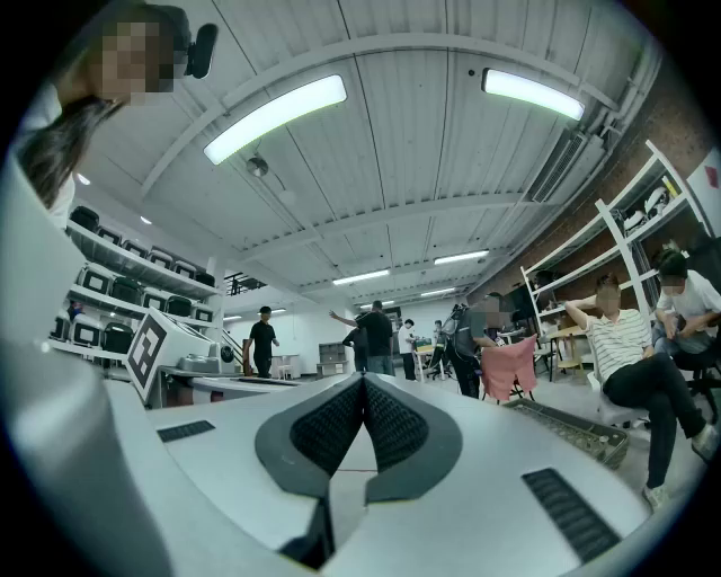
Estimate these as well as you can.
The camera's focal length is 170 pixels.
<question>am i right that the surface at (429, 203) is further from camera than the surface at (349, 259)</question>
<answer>no</answer>
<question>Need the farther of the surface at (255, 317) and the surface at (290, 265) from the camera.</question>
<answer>Between the surface at (255, 317) and the surface at (290, 265), the object deeper in the scene is the surface at (255, 317).</answer>
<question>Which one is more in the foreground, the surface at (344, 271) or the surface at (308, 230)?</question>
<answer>Of the surface at (344, 271) and the surface at (308, 230), the shallower in depth is the surface at (308, 230).</answer>
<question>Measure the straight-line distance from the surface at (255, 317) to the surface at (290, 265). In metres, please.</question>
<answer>The direct distance between the surface at (255, 317) and the surface at (290, 265) works out to 2.65 meters.</answer>
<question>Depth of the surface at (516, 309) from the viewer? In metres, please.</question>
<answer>The estimated depth of the surface at (516, 309) from the camera is 3.34 meters.</answer>
